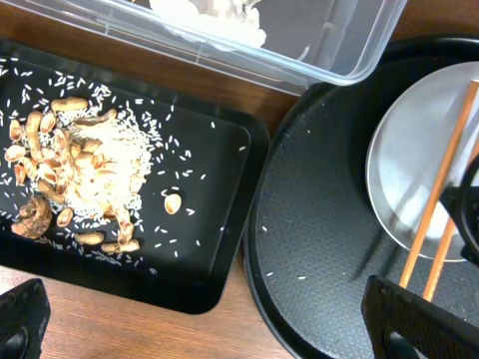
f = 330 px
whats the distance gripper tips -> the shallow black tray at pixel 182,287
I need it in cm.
That's about 24.8 centimeters.
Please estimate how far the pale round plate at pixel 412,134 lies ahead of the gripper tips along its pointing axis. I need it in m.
0.229 meters from the fingertips.
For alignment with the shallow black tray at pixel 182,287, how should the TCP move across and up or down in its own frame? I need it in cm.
You'd move 2.6 centimeters left and 17.1 centimeters down.
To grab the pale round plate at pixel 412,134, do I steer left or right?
right
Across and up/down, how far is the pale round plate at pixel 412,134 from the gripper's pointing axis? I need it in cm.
Move the gripper 19.8 centimeters right and 2.5 centimeters down.
